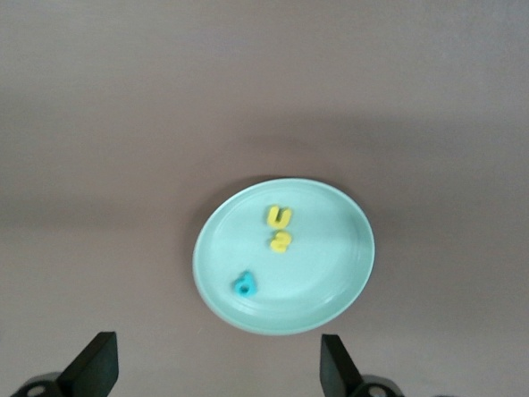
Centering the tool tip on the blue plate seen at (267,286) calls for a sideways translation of 4.0 cm right.
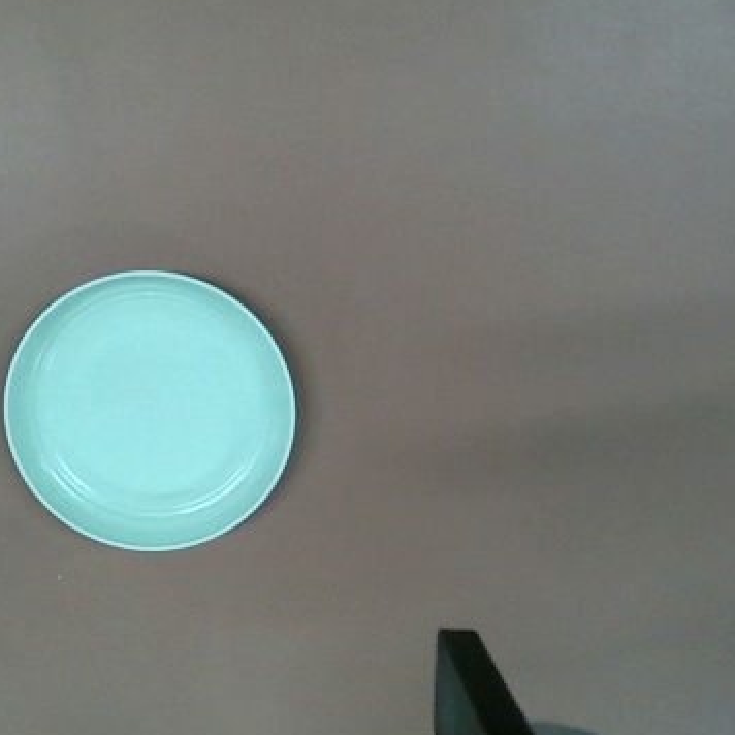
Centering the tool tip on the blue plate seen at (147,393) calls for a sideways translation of 6.5 cm left.
